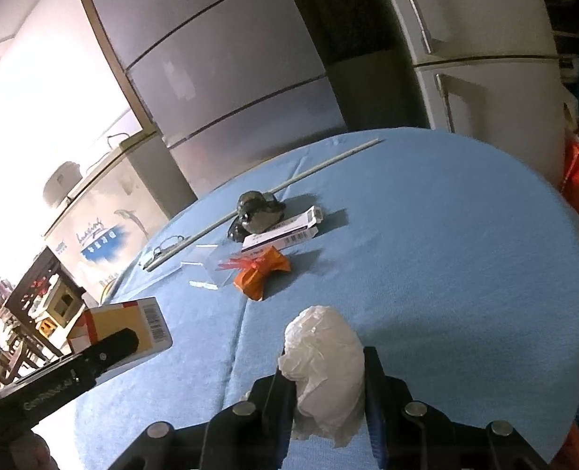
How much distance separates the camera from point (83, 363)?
0.13 meters

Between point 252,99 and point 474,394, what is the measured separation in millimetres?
835

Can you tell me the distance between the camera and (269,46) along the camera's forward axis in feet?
2.19

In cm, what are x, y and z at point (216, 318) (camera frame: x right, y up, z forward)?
(-9.0, -9.9, 33.5)

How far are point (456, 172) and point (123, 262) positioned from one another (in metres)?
1.52

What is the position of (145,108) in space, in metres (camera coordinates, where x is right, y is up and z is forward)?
(-0.492, 0.440, 0.828)

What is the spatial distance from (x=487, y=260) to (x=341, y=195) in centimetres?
25.7

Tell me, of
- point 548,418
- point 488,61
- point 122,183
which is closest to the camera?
point 548,418

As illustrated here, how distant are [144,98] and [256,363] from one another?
0.92 metres

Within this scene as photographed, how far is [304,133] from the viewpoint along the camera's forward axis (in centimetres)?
81.2

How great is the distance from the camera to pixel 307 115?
0.78 m

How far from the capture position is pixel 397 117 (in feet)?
4.35

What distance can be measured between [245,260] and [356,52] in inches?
51.62

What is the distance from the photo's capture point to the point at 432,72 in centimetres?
63.9

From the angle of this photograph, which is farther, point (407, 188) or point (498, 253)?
point (407, 188)

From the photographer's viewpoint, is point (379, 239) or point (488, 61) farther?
point (488, 61)

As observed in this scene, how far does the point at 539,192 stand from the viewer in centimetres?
25.6

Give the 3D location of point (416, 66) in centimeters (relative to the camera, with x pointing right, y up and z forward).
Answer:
(33.3, 49.2, 65.7)

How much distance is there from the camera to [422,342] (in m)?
0.19

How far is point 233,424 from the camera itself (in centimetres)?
6.4

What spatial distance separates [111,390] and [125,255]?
1.17m

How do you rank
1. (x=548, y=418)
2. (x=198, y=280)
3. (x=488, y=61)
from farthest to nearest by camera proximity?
(x=488, y=61) → (x=198, y=280) → (x=548, y=418)

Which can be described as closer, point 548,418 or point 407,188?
point 548,418
